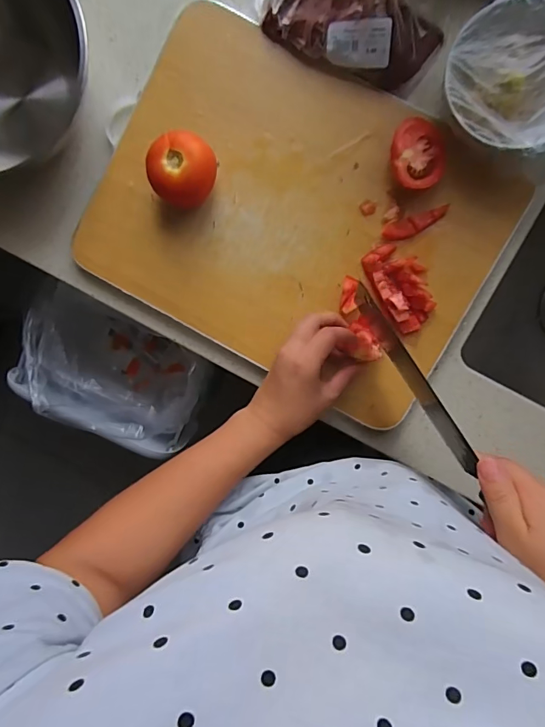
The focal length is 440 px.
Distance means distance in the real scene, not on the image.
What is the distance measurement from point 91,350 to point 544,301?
2.236 feet

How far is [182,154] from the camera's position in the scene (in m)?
0.402

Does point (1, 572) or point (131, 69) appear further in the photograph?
point (131, 69)

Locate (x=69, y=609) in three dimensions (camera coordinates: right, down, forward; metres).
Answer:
(-0.116, 0.140, 0.248)

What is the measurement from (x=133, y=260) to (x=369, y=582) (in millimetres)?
394

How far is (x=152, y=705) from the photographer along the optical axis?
144mm

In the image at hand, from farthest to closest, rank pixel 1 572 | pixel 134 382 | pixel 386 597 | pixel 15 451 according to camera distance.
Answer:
pixel 15 451, pixel 134 382, pixel 1 572, pixel 386 597

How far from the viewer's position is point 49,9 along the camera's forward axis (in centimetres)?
39.3

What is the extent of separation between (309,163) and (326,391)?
23.2cm

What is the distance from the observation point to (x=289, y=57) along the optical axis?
16.97 inches

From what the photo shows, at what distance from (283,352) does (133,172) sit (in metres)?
0.256

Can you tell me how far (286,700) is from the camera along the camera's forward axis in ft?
0.495

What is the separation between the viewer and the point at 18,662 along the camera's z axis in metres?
0.179

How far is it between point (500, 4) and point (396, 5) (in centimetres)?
8.6

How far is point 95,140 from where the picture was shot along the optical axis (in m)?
0.470

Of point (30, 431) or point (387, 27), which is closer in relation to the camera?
point (387, 27)

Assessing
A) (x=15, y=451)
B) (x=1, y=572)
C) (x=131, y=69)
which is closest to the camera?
(x=1, y=572)

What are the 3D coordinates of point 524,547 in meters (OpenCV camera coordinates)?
(0.159, 0.117, 0.276)

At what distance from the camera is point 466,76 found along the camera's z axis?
38.0cm

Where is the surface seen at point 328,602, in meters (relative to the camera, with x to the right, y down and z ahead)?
(0.022, 0.095, 0.173)

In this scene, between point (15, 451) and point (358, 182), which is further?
point (15, 451)

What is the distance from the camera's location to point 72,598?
0.258 metres

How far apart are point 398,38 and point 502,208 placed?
186 mm
